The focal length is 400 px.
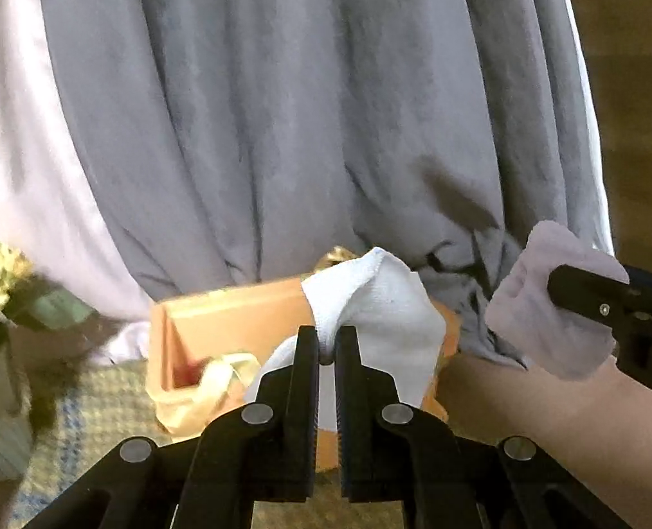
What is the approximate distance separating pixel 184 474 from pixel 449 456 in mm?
51

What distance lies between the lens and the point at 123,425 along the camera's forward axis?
0.418m

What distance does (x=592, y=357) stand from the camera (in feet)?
0.482

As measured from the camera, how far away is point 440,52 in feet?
1.289

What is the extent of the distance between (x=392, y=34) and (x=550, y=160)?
0.782 ft

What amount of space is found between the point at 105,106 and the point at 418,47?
0.362 metres

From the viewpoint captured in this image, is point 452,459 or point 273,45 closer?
point 452,459

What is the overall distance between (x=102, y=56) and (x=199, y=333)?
13.39 inches

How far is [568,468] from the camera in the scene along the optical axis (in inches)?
12.71

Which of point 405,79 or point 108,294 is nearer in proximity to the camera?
point 405,79

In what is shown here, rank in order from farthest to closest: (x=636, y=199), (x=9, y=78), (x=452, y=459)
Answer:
1. (x=636, y=199)
2. (x=9, y=78)
3. (x=452, y=459)

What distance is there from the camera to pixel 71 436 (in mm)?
388

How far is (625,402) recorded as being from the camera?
0.388 meters

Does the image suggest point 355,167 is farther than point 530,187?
Yes

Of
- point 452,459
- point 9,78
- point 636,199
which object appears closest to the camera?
point 452,459

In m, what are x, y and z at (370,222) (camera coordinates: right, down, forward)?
(0.066, -0.062, 0.582)

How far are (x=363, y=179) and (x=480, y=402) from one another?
34.4 centimetres

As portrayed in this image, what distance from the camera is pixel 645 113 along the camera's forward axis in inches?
14.15

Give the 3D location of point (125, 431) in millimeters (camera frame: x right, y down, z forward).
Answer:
(-245, 209, 411)

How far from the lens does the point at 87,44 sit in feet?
1.076

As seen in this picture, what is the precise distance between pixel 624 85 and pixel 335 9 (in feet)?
1.354

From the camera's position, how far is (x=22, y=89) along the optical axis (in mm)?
347

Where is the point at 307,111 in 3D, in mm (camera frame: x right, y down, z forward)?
(-21, -171, 419)
